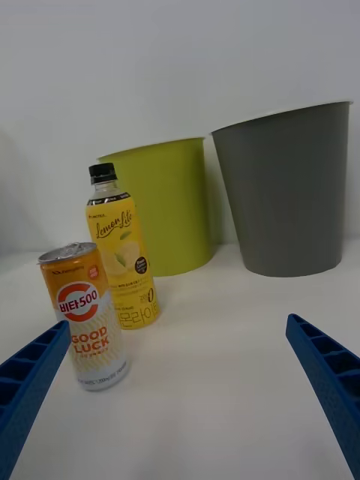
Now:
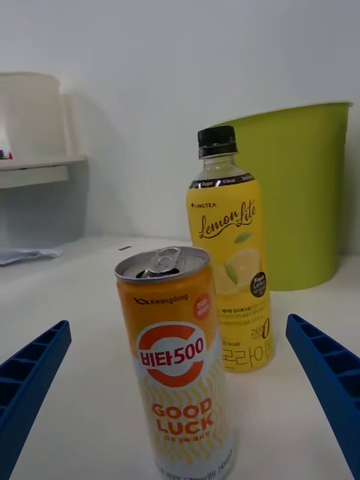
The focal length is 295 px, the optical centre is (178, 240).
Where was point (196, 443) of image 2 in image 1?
[99, 355]
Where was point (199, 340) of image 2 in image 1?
[94, 291]
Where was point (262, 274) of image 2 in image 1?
[143, 258]
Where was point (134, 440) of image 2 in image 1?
[63, 379]
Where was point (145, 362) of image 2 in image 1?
[62, 310]
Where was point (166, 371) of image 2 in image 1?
[76, 312]
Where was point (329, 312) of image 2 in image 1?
[201, 283]
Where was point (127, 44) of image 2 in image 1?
[27, 77]
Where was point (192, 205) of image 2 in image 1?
[89, 216]
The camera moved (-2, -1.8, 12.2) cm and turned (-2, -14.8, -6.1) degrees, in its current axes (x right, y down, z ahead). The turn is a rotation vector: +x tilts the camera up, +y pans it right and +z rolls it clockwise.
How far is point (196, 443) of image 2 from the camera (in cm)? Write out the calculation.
Same point in image 1: (99, 355)
Lens distortion: small
Corrected for the turn = (99, 355) rotated by (2, 14.8, 6.1) degrees = (167, 335)
Parallax in y = 335 − 443 = -108 px
Pixels from centre = 335 − 240 = 95 px
Depth = (focal length × move down − pixels from centre × move ahead) / parallax = (295 × (-1.8) − 95 × 12.2) / (-108) = (-531 − 1159) / (-108) = -1690 / (-108) = 15.6 cm
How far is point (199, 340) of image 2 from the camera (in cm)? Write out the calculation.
Same point in image 1: (94, 291)
Lens distortion: small
Corrected for the turn = (94, 291) rotated by (2, 14.8, 6.1) degrees = (168, 274)
Parallax in y = 274 − 340 = -66 px
Pixels from centre = 274 − 240 = 34 px
Depth = (focal length × move down − pixels from centre × move ahead) / parallax = (295 × (-1.8) − 34 × 12.2) / (-66) = (-531 − 414.8) / (-66) = -945.8 / (-66) = 14.3 cm
